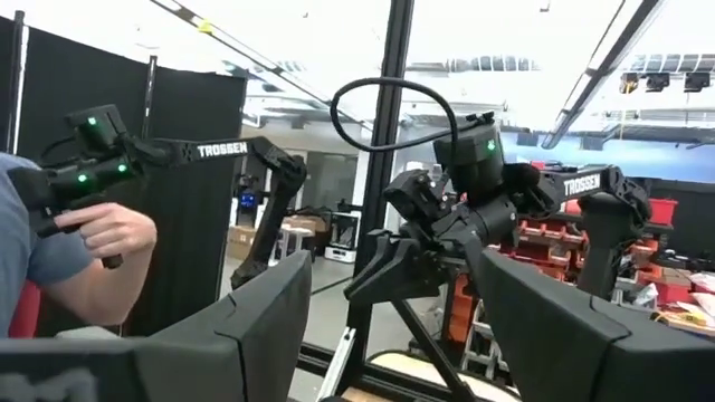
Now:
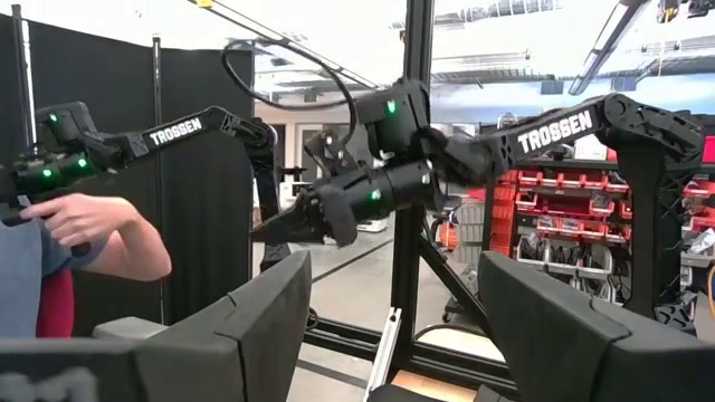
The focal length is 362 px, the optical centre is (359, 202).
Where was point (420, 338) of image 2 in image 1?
[373, 360]
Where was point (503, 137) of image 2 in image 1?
moved
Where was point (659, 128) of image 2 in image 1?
moved
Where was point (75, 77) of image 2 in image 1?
[68, 84]
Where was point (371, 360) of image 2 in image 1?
[321, 374]
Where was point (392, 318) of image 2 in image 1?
[346, 337]
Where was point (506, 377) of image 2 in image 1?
[444, 399]
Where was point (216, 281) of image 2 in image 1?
[182, 298]
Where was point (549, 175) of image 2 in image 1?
hidden
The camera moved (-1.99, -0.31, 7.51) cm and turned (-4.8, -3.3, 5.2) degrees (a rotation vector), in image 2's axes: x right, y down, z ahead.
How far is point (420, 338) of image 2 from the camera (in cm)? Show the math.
In image 1: (373, 360)
Lens distortion: small
Corrected for the turn = (373, 360) rotated by (4.8, 3.3, -5.2) degrees = (406, 323)
Shift in y = 323 − 338 = -15 px
Pixels from centre = 323 − 202 = 121 px
Depth = (focal length × move down − pixels from centre × move ahead) ÷ shift = (362 × (-0.31) − 121 × 7.51) ÷ (-15) = (-112.22 − 908.71) ÷ (-15) = -1020.93 ÷ (-15) = 68.1 cm
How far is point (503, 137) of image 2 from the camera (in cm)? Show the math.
In image 1: it moved, so can't triangulate
Depth ≈ 40.6 cm
